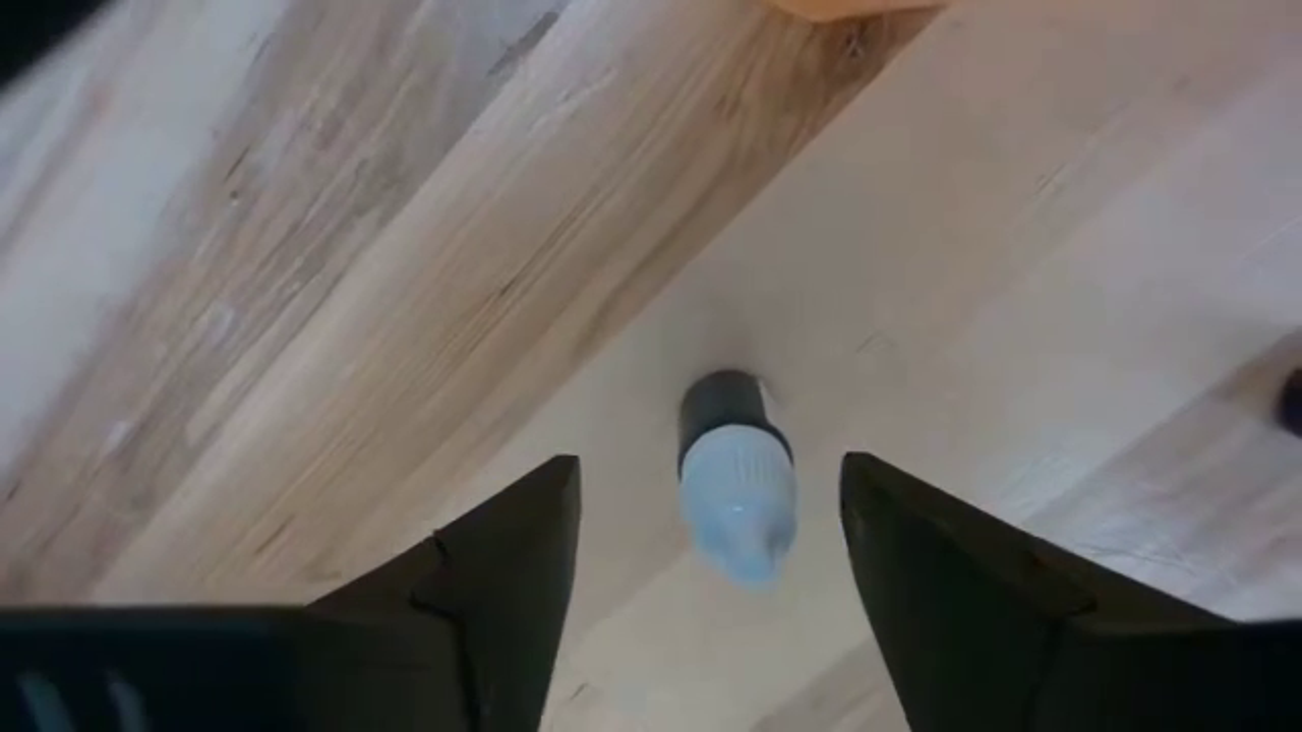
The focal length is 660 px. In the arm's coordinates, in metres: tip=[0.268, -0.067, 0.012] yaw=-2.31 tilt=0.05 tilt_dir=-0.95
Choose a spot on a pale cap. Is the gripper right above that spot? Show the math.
Pale cap: at (735, 484)
Spot straight below the gripper: (716, 487)
Error right in the image ≈ 0.002 m
Error up in the image ≈ 0.006 m
Image right, in the arm's axes = (cos(yaw), sin(yaw)) = (cos(-2.31), sin(-2.31)) = (-0.674, -0.739)
Image up, in the arm's axes = (-sin(yaw), cos(yaw)) = (0.739, -0.674)
Move = error right * image right + error up * image up = 0.002 * (-0.674, -0.739) + 0.006 * (0.739, -0.674) = (0.003, -0.006) m
New position = tip + move = (0.268, -0.067) + (0.003, -0.006) = (0.271, -0.073) m
Distance to move = sqrt(0.003^2 + (-0.006)^2) = 0.007 m
Lined up (within 0.02 m)? 0.007 < 0.02, so yes
